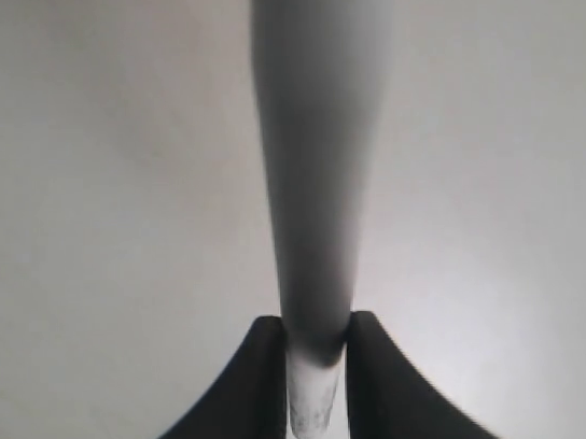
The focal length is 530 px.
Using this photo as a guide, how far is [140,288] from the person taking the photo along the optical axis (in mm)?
245

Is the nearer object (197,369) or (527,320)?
(197,369)

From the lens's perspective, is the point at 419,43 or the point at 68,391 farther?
the point at 68,391

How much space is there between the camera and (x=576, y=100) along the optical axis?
24.9 centimetres

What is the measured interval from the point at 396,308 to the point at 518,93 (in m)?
0.12

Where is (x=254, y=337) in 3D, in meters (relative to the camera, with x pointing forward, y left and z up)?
(0.106, 0.008, -0.023)

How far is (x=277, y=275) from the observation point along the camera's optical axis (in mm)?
258

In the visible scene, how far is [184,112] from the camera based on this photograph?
8.36 inches

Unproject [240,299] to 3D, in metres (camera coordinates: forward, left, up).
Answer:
(0.261, 0.026, -0.039)

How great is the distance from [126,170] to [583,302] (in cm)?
26.9

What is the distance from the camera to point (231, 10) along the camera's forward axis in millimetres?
198

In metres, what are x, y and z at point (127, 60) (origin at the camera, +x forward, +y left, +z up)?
(0.199, 0.061, 0.059)

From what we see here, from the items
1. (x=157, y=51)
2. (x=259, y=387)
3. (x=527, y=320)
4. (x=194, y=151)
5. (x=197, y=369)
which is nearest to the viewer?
(x=259, y=387)

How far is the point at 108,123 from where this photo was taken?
8.17 inches

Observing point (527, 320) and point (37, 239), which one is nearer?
point (37, 239)

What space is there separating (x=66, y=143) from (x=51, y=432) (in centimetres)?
15.2

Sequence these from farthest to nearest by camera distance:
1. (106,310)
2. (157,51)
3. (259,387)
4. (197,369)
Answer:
1. (197,369)
2. (106,310)
3. (157,51)
4. (259,387)

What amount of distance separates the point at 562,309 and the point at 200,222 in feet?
0.73

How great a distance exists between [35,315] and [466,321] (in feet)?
0.73

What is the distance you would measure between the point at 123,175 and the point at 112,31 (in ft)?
0.18

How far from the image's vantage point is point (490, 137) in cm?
24.9

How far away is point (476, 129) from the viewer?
0.24 m

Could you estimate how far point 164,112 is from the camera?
8.29 inches
